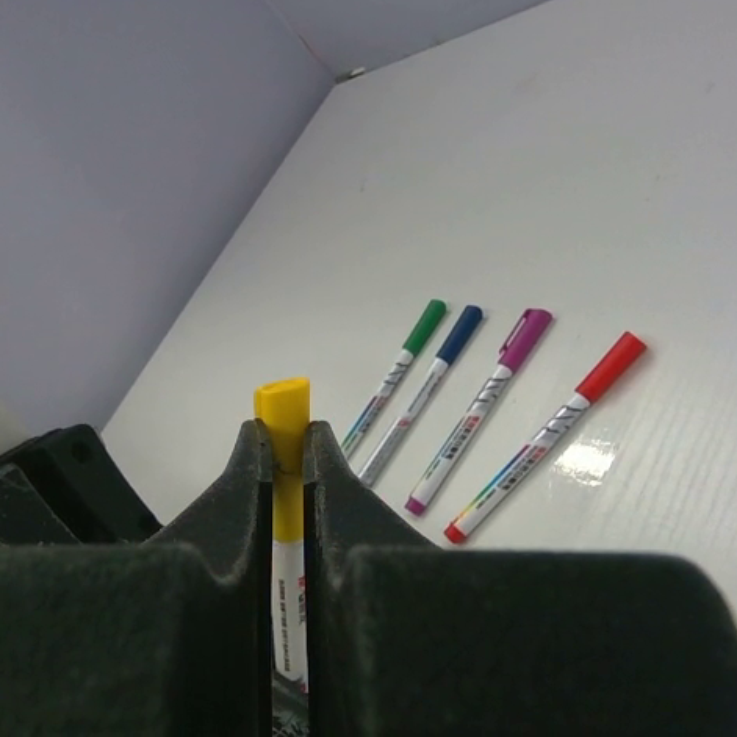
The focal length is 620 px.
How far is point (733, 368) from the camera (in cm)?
27.0
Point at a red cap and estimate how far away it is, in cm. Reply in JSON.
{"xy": [626, 349], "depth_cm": 30.3}
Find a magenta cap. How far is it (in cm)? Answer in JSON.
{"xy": [532, 321], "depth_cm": 35.6}
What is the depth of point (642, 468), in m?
0.275
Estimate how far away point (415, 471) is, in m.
0.367
